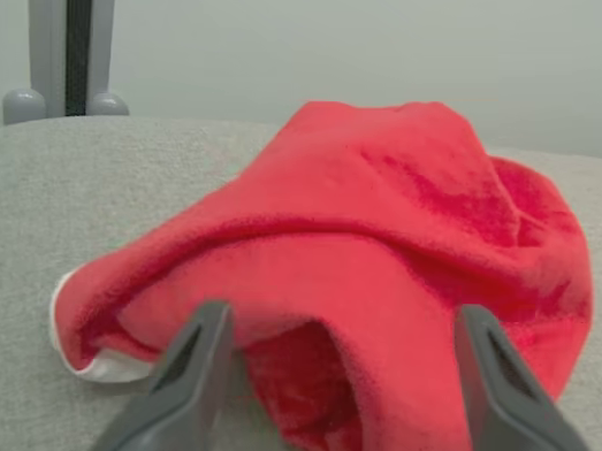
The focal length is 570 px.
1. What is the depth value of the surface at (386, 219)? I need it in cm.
roughly 14.5 cm
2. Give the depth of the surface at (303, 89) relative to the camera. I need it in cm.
roughly 71.5 cm
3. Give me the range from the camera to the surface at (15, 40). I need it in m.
roughly 0.571 m
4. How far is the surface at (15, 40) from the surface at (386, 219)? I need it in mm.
roughly 543 mm
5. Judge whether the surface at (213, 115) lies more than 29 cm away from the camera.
yes
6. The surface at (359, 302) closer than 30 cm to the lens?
yes
